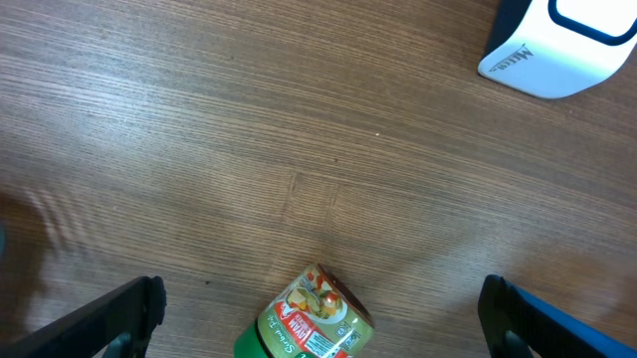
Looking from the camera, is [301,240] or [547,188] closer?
[301,240]

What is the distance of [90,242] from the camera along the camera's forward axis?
246mm

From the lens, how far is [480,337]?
0.292 metres

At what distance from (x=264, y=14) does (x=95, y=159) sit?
0.175 meters

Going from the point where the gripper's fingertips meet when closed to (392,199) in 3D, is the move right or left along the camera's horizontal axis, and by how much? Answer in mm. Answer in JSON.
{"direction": "right", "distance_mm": 64}

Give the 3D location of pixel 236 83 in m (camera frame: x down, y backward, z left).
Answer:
(-0.078, -0.259, 0.066)

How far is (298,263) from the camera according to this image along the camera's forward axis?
268mm

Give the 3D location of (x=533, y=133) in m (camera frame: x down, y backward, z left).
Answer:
(-0.042, -0.295, -0.198)

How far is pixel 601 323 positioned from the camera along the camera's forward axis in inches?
12.16

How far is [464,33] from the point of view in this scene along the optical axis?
0.929ft

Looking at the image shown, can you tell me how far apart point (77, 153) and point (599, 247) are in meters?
0.466

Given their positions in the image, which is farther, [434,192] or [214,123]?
[434,192]

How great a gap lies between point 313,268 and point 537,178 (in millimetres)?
226

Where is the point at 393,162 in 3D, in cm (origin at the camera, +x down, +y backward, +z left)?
(-1.5, -27.7, -6.4)

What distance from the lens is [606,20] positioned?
0.738 ft

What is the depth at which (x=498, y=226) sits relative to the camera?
0.957 ft

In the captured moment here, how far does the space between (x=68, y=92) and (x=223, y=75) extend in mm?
116

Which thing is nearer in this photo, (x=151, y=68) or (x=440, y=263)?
(x=151, y=68)

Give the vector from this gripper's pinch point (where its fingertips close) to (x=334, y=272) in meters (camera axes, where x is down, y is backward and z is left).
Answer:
(0.045, -0.178, -0.014)

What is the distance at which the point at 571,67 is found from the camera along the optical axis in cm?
23.9

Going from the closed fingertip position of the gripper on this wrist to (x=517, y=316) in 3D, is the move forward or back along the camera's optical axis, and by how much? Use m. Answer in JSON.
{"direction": "back", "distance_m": 0.018}

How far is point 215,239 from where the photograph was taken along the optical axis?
25.9cm

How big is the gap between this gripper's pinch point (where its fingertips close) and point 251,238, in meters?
0.176

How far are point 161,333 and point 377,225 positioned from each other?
195 mm

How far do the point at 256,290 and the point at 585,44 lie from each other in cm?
30.9
